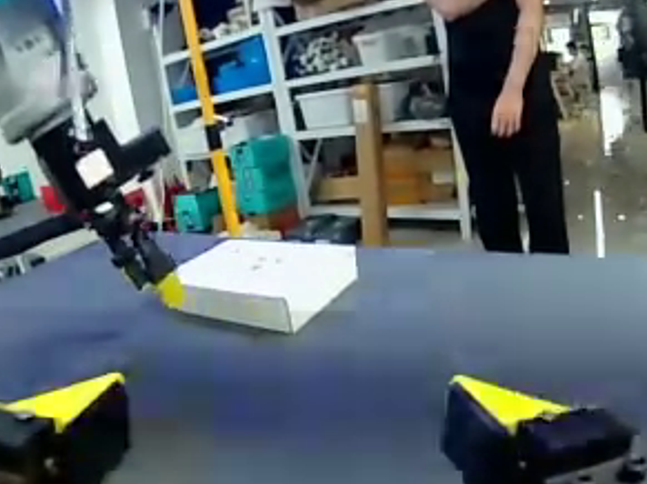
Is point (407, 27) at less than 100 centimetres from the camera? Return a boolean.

false

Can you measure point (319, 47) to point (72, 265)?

about 240 centimetres

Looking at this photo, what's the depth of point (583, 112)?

about 474 centimetres

